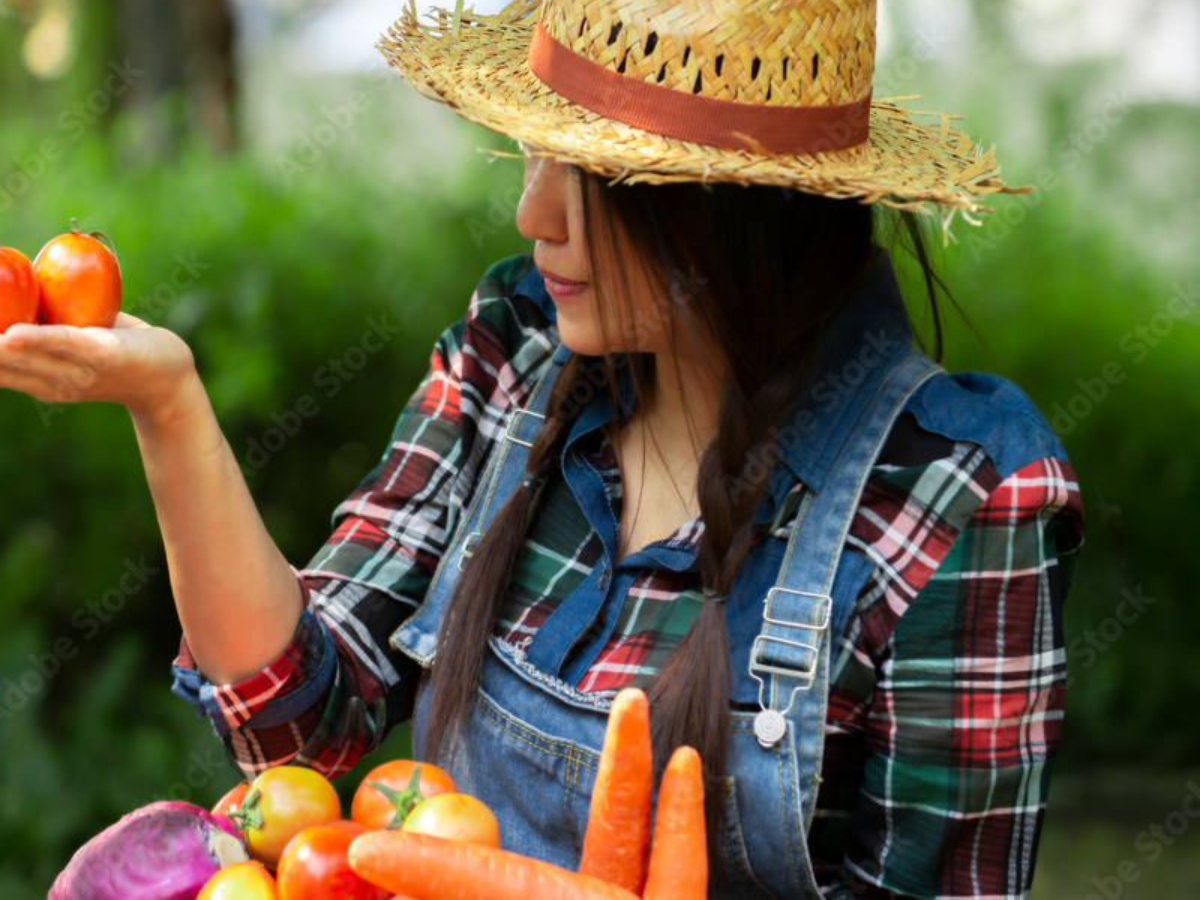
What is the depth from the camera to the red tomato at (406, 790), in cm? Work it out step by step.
Edges: (352, 820), (438, 766)
Real span parallel to the image plane: about 5.9 cm
Span in pixels = sqrt((438 - 352)^2 + (820 - 766)^2) = 102 px
Focal length: about 3990 px
Distance = focal length * real span / span in pixels = 3990 * 5.9 / 102 = 230.8 cm
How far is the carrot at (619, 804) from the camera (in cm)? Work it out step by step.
Edges: (642, 691), (610, 883)
Real span parallel to the image plane: about 11.1 cm
Span in pixels = sqrt((642 - 610)^2 + (883 - 691)^2) = 195 px
Distance = focal length * real span / span in pixels = 3990 * 11.1 / 195 = 227.1 cm
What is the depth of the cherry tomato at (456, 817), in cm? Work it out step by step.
Edges: (400, 827), (499, 844)
Real span parallel to the image plane: about 5.8 cm
Span in pixels = sqrt((499 - 400)^2 + (844 - 827)^2) = 100 px
Distance = focal length * real span / span in pixels = 3990 * 5.8 / 100 = 231.4 cm
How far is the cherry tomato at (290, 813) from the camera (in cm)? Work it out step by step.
Edges: (246, 843), (328, 781)
Real span parallel to the image plane: about 6.0 cm
Span in pixels = sqrt((328 - 246)^2 + (843 - 781)^2) = 103 px
Distance = focal length * real span / span in pixels = 3990 * 6.0 / 103 = 232.4 cm
